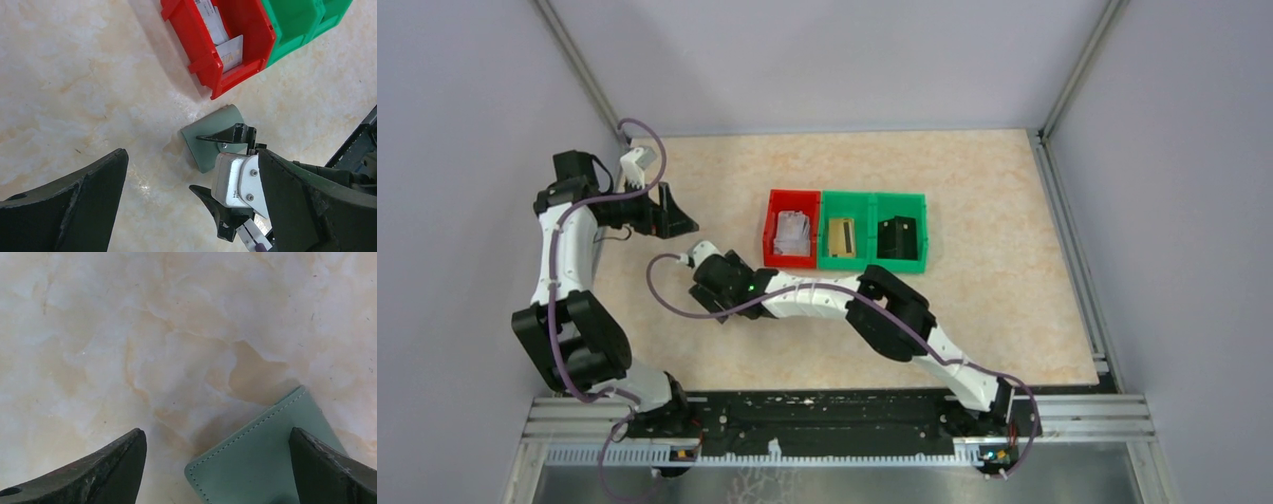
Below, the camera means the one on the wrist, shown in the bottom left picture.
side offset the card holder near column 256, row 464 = 1.9 centimeters right
